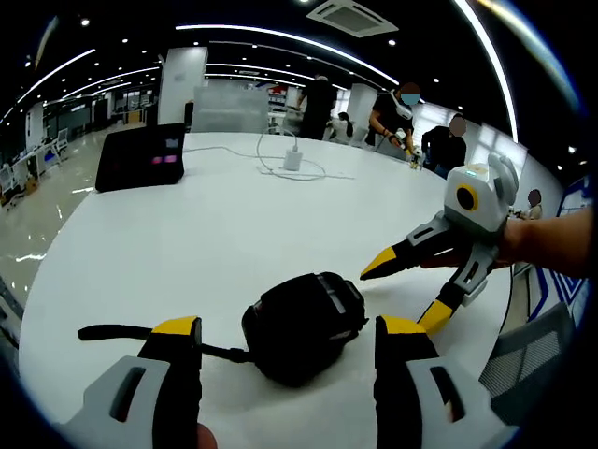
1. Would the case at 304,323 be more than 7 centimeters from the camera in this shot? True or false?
True.
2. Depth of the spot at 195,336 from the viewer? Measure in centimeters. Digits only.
8.4
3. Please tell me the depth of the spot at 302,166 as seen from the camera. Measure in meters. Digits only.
0.601
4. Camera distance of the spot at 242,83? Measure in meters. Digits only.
4.697
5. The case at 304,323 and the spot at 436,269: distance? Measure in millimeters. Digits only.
320
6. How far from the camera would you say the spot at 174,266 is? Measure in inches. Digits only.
8.1
